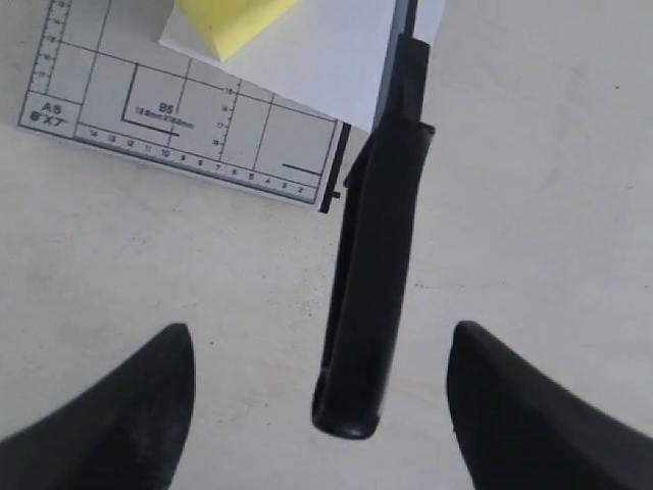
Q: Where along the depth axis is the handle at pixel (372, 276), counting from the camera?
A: approximately 3.9 in
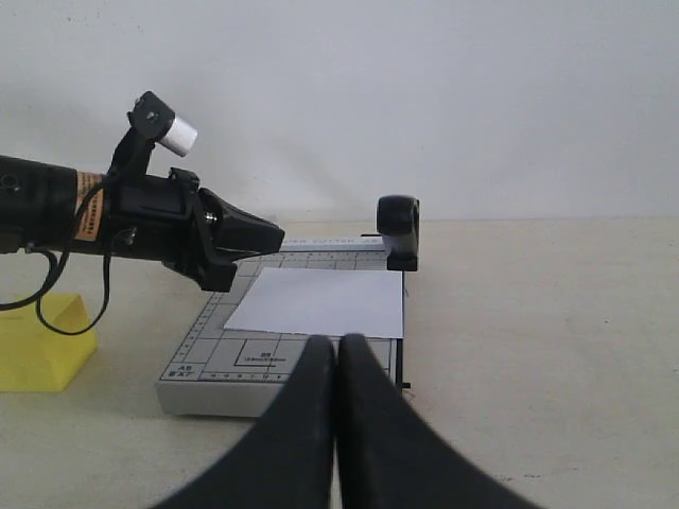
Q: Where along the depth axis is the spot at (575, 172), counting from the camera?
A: approximately 25.1 in
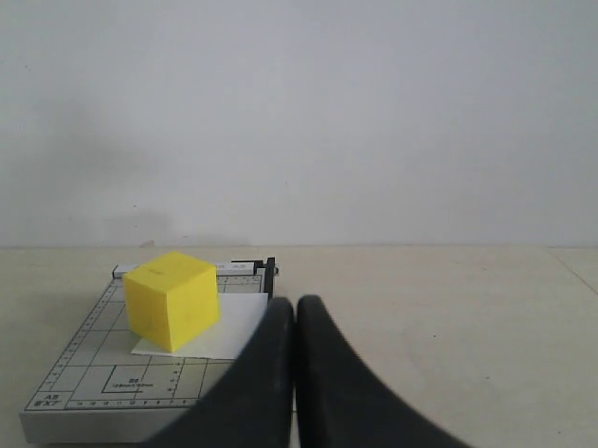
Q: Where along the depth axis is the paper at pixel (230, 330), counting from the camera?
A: approximately 17.7 in
